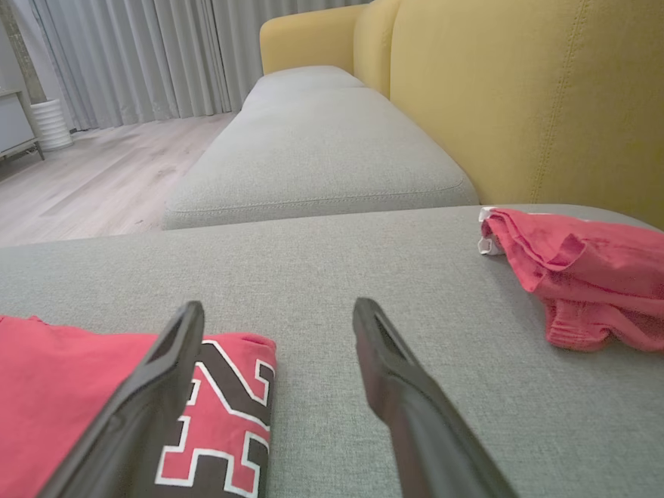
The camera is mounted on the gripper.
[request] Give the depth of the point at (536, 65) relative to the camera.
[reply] 2ft.
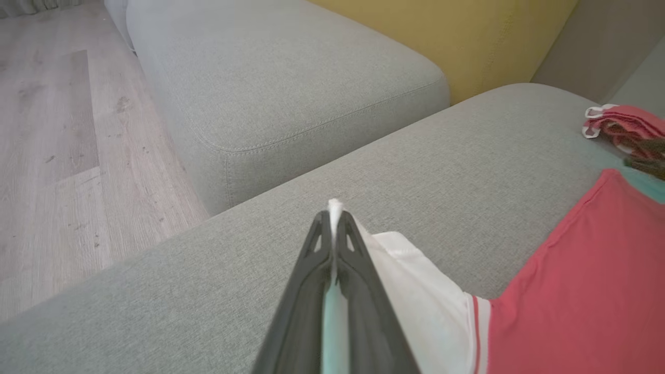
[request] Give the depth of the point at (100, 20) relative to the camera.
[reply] 6ft.
